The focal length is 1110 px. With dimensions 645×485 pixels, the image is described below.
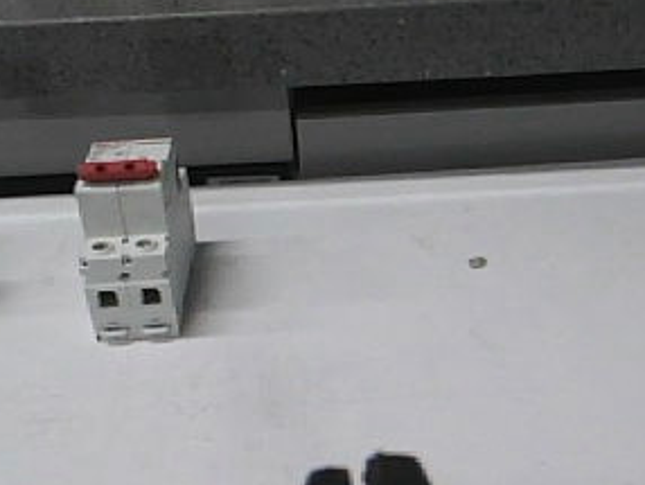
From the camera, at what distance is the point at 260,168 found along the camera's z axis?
0.583 m

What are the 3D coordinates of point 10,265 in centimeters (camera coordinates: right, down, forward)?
(-14.6, 1.1, 52.6)

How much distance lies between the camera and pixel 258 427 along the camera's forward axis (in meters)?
0.413

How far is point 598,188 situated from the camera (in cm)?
55.2

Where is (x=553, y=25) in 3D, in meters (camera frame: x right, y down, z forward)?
(0.110, -0.103, 0.525)

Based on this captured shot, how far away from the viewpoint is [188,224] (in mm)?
503

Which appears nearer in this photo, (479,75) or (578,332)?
(578,332)

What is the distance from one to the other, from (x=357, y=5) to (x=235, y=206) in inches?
4.59

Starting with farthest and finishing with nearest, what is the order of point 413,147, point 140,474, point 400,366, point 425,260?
point 413,147
point 425,260
point 400,366
point 140,474

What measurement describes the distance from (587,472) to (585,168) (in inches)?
9.02

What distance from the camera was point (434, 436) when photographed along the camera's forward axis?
0.402 metres

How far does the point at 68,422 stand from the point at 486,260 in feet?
0.645

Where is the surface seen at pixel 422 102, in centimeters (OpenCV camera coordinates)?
(5.3, -7.4, 58.9)

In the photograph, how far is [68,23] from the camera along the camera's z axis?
52.9 centimetres

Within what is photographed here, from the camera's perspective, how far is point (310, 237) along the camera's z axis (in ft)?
1.736

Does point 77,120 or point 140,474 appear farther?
point 77,120

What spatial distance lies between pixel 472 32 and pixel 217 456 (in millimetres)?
244

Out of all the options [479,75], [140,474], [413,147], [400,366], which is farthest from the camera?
[413,147]

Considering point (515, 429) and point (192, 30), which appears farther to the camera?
point (192, 30)

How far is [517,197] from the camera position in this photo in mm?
550

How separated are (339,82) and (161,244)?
0.464ft

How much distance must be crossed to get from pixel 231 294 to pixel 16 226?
132 millimetres

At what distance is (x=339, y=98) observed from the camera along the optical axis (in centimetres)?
59.2
